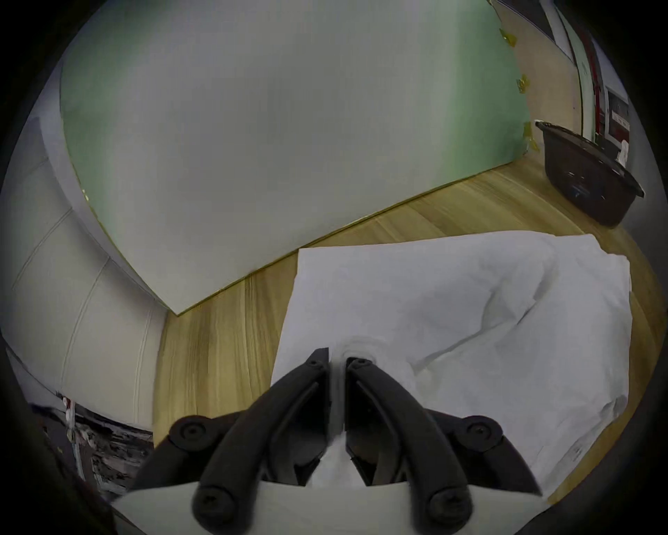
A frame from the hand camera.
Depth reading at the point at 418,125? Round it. 0.29 metres
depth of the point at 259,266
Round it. 0.36 metres
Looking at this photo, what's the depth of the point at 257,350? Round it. 0.25 metres
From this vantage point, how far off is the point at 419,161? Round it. 0.33 metres
